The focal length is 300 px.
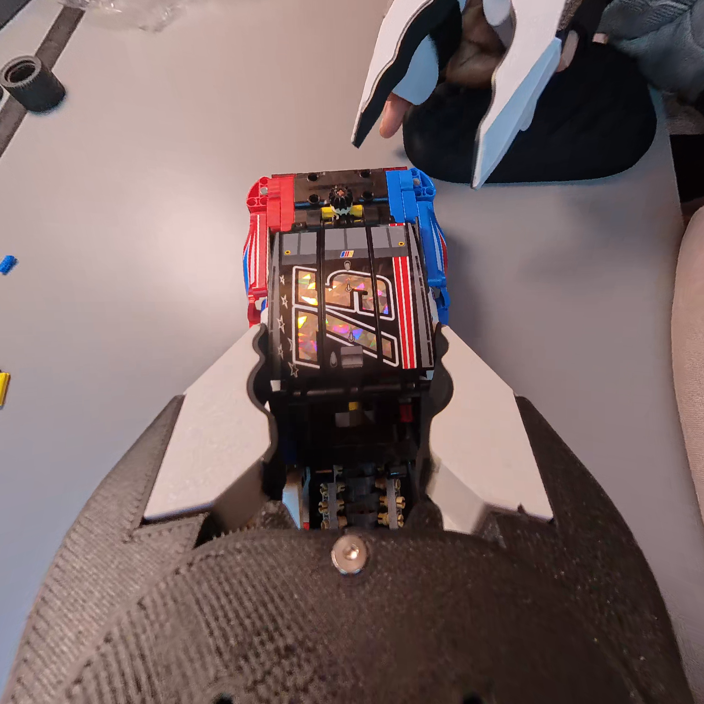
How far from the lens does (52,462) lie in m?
0.196

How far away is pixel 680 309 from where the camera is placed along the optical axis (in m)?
0.187

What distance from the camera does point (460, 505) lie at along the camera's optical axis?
0.066 m

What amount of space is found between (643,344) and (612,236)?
81 millimetres

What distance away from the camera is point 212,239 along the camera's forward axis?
0.237 meters

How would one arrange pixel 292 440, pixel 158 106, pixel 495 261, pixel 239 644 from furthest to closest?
pixel 158 106 > pixel 495 261 > pixel 292 440 > pixel 239 644

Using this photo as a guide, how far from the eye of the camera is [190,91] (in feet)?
0.936

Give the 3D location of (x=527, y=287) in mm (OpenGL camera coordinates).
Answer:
(123, 45, -206)

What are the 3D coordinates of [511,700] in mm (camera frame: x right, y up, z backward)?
(20, -43, -37)

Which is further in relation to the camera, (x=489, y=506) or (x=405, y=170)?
(x=405, y=170)

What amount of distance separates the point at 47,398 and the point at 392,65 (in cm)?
31.9

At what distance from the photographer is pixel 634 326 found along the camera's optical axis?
19.3 centimetres

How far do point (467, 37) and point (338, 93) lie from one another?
0.115m

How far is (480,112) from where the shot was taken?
0.741 feet

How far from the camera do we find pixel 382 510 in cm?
14.9

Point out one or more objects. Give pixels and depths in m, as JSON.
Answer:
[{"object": "grey table", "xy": [152, 228], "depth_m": 0.244}, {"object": "small black gear", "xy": [340, 198], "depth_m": 0.168}, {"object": "black tyre", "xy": [26, 82], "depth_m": 0.271}, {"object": "lego race car", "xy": [350, 304], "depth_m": 0.134}]

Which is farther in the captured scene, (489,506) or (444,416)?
(444,416)

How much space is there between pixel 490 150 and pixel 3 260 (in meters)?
0.367
